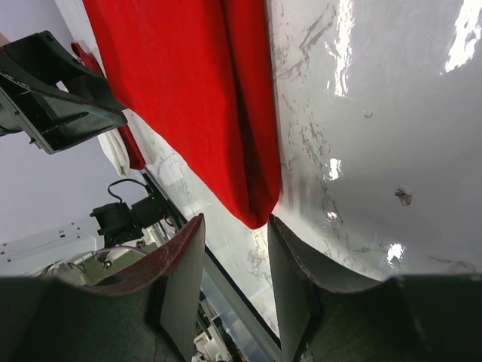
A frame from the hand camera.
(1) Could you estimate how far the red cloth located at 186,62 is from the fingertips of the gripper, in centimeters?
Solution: 8.1 centimeters
